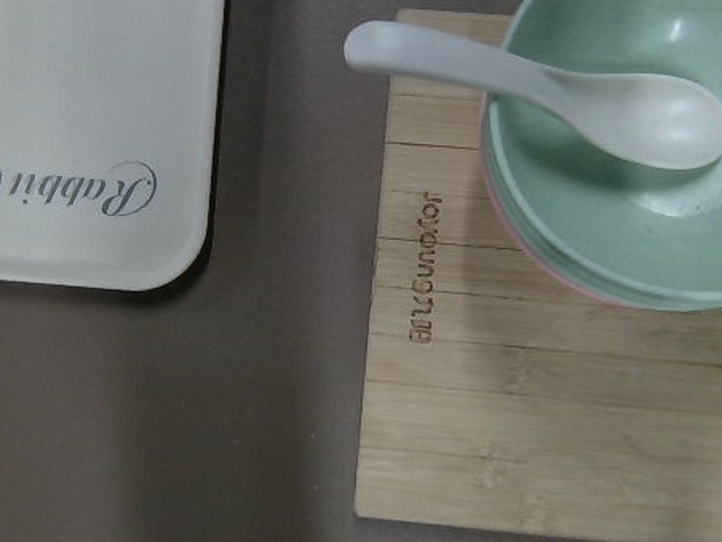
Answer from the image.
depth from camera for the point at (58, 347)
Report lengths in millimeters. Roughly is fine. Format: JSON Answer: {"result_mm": 365}
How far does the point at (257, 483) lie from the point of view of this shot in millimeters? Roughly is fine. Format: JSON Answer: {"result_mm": 359}
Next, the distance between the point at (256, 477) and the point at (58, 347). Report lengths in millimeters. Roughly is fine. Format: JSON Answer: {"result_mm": 118}
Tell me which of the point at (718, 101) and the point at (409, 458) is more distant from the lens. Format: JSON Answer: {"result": "point at (409, 458)"}
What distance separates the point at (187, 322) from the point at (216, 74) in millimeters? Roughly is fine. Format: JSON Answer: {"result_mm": 122}
